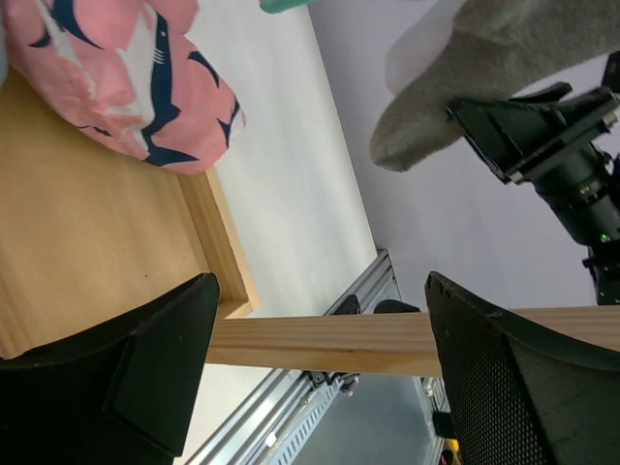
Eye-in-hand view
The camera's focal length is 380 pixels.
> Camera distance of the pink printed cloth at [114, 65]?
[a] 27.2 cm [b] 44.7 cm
a
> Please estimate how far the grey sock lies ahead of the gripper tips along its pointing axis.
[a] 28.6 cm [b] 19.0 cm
b
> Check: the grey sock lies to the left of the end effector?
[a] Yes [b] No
b
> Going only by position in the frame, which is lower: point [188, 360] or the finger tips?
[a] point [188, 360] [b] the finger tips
a
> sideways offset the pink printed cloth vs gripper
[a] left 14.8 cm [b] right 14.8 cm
a
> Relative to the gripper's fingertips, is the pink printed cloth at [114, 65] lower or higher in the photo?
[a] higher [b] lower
a
